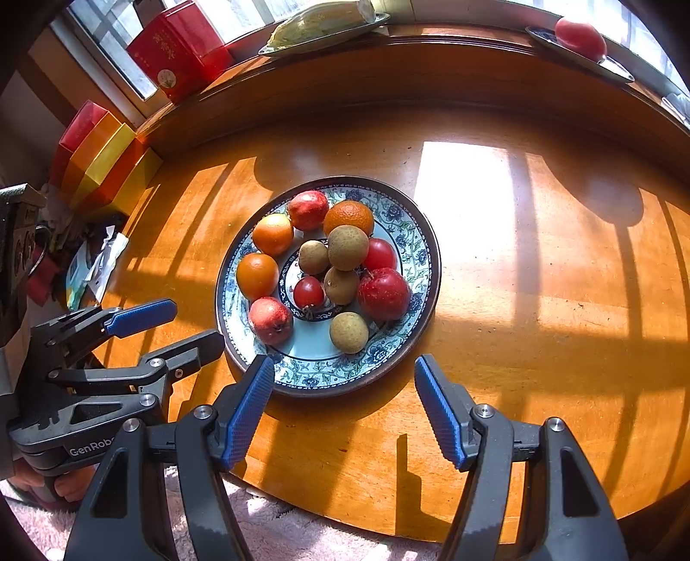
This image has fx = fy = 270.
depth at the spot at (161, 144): 39.8 centimeters
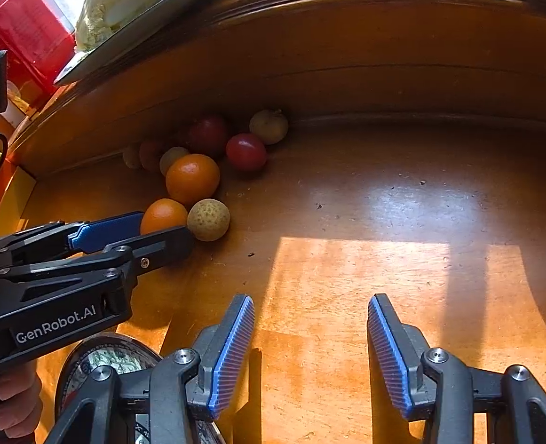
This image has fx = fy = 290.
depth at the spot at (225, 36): 14.3 centimeters
